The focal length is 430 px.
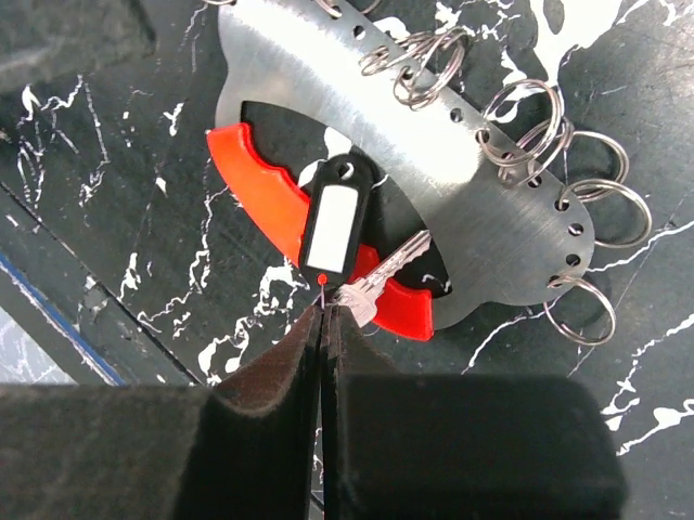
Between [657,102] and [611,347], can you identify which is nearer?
[657,102]

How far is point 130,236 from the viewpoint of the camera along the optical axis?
0.23 metres

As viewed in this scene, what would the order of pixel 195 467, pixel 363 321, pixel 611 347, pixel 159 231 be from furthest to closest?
pixel 159 231 → pixel 363 321 → pixel 611 347 → pixel 195 467

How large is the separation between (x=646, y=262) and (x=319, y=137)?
0.363ft

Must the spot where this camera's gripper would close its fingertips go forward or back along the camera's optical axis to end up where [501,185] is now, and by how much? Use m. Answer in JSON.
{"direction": "back", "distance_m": 0.019}

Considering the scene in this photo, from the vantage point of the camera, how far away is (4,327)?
35.7cm

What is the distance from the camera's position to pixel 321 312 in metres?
0.13

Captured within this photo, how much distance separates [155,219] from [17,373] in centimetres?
29.5

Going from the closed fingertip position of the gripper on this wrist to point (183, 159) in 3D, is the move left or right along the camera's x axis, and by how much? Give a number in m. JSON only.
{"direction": "left", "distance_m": 0.065}

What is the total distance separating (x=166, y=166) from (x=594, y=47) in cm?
17.0

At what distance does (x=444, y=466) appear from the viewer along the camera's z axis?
0.03m

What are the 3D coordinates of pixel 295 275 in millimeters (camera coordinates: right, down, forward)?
(-22, 5, 184)

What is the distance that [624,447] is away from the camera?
0.14 m

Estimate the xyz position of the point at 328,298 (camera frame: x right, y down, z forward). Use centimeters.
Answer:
(-0.7, 1.2, 15.4)

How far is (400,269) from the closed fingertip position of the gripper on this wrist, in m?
0.03

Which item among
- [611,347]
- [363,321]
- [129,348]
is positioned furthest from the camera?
[129,348]

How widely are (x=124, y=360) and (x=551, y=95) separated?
0.29 m

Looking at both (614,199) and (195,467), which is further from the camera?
(614,199)

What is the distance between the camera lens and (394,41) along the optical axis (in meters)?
0.13

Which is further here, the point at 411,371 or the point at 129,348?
the point at 129,348

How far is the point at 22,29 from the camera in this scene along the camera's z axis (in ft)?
0.17

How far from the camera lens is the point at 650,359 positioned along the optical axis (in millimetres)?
130

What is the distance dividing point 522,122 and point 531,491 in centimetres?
11.4

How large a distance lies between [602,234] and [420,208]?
0.06 metres

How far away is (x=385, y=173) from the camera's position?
14.7 centimetres

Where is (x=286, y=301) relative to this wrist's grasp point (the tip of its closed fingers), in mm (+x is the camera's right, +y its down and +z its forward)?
(-19, 0, 43)

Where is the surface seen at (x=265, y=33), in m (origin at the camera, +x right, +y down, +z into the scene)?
(-0.028, -0.078, 0.142)
